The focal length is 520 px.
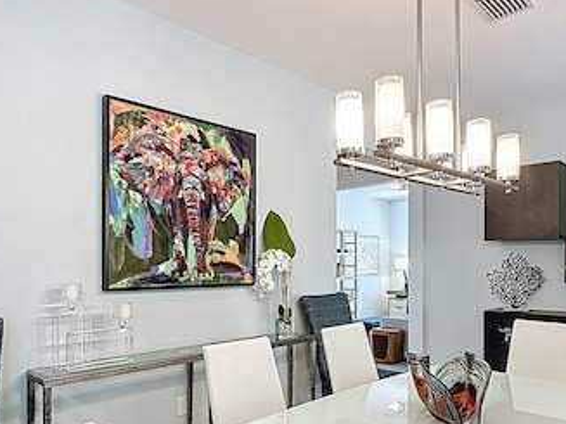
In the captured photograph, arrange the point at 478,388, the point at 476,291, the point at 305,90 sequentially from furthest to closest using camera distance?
the point at 476,291, the point at 305,90, the point at 478,388

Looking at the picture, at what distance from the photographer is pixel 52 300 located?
255cm

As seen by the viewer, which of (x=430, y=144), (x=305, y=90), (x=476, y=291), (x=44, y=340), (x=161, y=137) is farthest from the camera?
(x=476, y=291)

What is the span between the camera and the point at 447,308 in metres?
5.18

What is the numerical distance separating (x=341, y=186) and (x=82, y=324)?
570cm

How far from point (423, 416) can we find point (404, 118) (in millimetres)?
1129

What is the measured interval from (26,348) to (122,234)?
75cm

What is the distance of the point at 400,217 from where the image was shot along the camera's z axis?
10.9 meters

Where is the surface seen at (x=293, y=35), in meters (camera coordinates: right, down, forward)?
(0.06, -1.08, 3.35)

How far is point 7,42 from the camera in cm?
252

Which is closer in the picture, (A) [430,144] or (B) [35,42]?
(A) [430,144]

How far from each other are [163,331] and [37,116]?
1.33m

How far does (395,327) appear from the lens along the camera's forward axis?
697cm

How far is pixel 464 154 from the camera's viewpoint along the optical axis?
94.8 inches

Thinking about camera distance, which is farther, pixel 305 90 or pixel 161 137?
pixel 305 90

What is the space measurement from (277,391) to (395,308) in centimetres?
812

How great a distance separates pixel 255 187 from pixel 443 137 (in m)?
1.73

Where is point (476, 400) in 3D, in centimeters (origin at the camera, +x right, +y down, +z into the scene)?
(68, 66, 175)

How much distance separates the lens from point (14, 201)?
2.46 meters

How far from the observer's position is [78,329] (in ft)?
8.58

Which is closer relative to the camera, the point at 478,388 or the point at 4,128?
the point at 478,388

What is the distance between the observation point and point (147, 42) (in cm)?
309

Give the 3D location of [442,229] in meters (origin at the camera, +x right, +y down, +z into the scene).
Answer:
(1.63, 0.20, 5.32)
